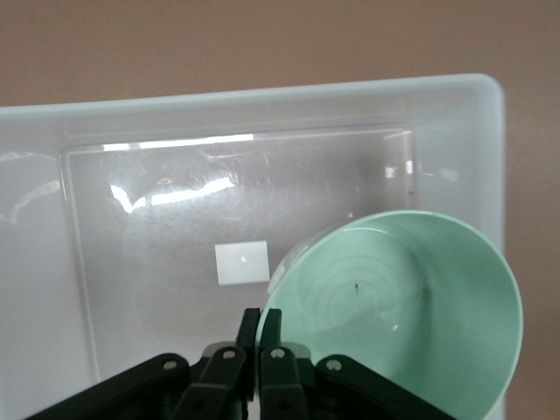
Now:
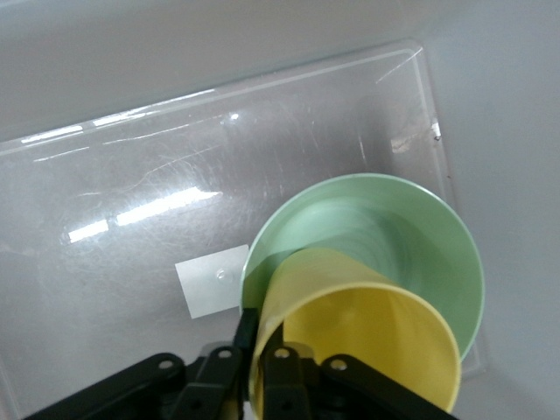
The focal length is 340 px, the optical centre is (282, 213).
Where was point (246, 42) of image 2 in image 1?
[291, 108]
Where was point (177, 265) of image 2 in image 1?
[216, 246]
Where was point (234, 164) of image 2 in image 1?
[268, 184]
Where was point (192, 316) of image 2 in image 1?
[220, 283]
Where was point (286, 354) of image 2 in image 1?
on the gripper
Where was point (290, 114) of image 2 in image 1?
[312, 157]
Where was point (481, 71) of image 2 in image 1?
[440, 156]
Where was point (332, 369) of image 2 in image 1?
on the gripper
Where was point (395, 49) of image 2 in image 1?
[392, 125]
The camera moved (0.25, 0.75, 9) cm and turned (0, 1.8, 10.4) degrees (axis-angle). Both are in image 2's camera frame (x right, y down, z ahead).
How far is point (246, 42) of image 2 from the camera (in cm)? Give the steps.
Same point in image 1: (291, 108)
Lens distortion: small
Without the rotation = (291, 108) rotated by (0, -1.8, -10.4) degrees = (261, 109)
Disparity in y = 109 - 42 = 67 px
Pixels from centre = 109 - 213 = -104 px
Depth = (focal length * move down - pixels from centre * move ahead) / disparity = (340 * 0.75 - (-104) * 9) / 67 = (255 - (-936)) / 67 = 1191 / 67 = 17.8 cm
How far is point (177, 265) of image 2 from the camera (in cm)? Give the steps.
Same point in image 1: (216, 246)
Lens distortion: small
Without the rotation = (216, 246) rotated by (0, -1.8, -10.4) degrees = (212, 259)
Disparity in x = 212 - 177 = 35 px
Pixels from centre = 212 - 282 = -70 px
Depth = (focal length * move right - pixels from centre * move ahead) / disparity = (340 * 0.25 - (-70) * 9) / 35 = (85 - (-630)) / 35 = 715 / 35 = 20.4 cm
